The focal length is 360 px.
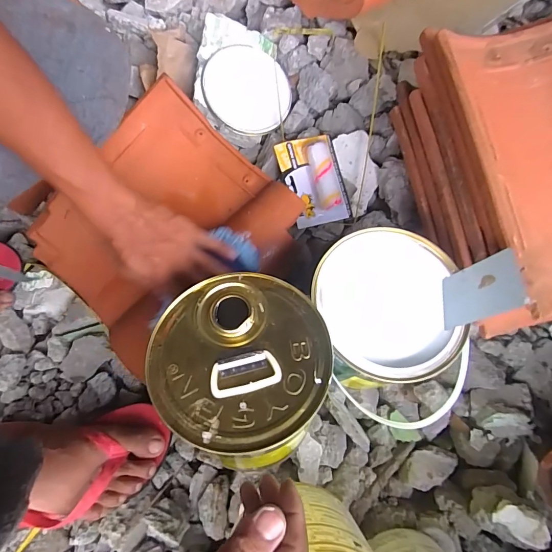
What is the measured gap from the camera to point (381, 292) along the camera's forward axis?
40.0 cm

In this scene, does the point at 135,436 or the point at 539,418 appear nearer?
the point at 135,436

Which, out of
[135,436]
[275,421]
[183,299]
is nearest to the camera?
[275,421]

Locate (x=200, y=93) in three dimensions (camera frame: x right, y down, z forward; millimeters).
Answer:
(-124, -300, 597)

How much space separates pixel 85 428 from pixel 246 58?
616 mm

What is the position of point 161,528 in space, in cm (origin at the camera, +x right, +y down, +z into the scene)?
(-13.8, 30.4, 43.7)

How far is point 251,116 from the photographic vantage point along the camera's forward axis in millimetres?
612

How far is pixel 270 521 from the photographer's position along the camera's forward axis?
0.24 meters

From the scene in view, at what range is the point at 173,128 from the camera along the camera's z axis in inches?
20.73

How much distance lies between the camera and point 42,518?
1.436 ft

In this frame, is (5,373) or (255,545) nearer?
(255,545)

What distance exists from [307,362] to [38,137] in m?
0.31

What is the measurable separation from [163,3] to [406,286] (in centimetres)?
68.4

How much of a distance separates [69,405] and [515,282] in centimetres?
57.5

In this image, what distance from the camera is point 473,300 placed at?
353 mm

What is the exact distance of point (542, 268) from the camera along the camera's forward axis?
39.4cm

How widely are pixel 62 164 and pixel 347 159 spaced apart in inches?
16.78

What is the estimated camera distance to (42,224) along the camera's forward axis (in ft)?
1.68

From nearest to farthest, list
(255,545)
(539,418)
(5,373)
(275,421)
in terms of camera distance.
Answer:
(255,545)
(275,421)
(5,373)
(539,418)

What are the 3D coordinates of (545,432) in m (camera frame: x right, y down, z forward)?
(0.432, 0.251, 0.583)

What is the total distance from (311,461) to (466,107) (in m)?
0.46

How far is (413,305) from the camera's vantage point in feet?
1.29

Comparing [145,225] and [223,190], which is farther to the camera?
[223,190]
